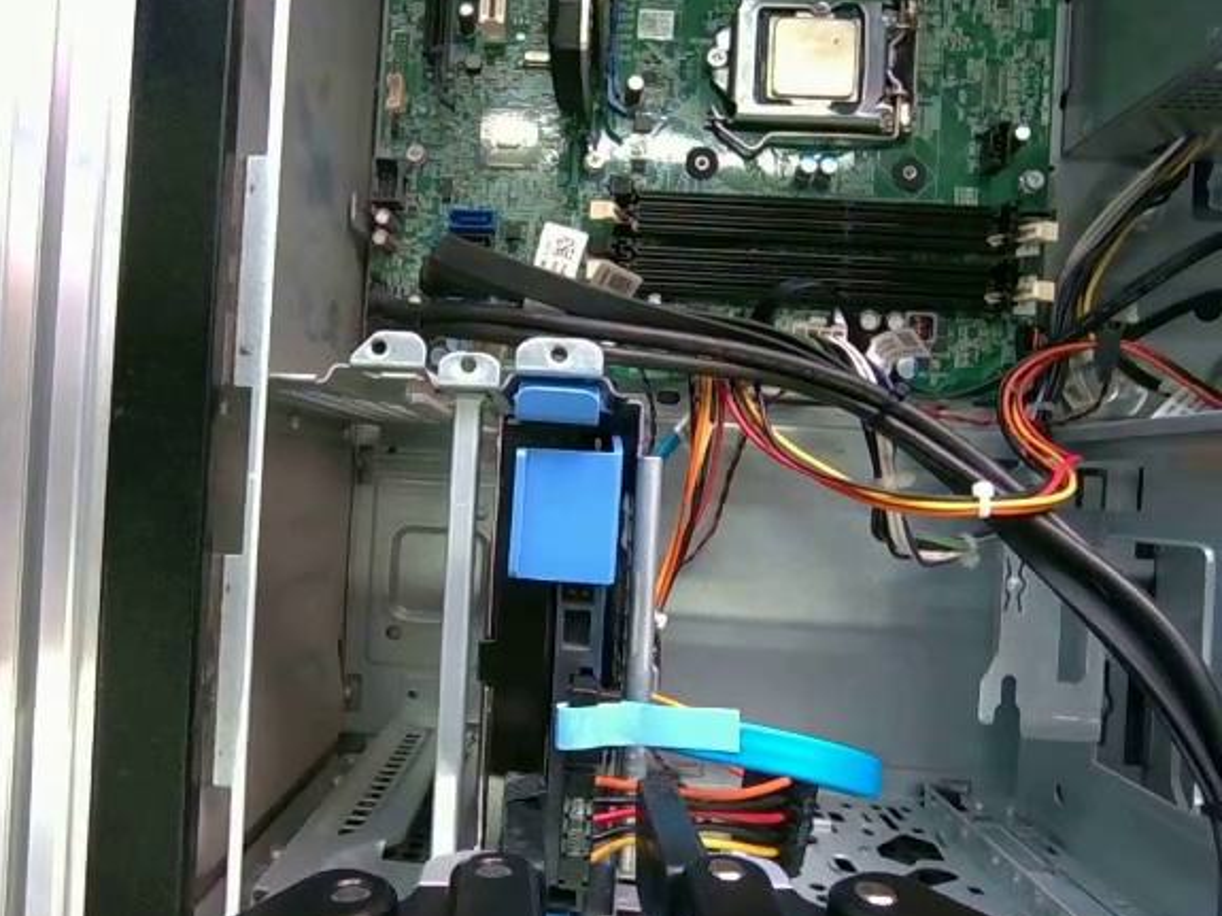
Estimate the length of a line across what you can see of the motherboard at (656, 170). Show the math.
Physical size ~ 24.2 cm
Edge pixels: (378, 165), (1049, 178)
Size in pixels = sqrt((1049 - 378)**2 + (178 - 165)**2) = 671 px
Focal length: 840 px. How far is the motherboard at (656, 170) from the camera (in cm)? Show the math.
Distance from the camera = focal length * physical size / size in pixels = 840 * 24.2 / 671 = 30.3 cm
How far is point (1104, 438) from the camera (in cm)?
25.7
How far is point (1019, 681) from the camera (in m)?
0.257
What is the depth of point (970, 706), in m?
0.315
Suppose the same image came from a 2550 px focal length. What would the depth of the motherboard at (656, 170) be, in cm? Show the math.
Distance from the camera = focal length * physical size / size in pixels = 2550 * 24.2 / 671 = 92.0 cm
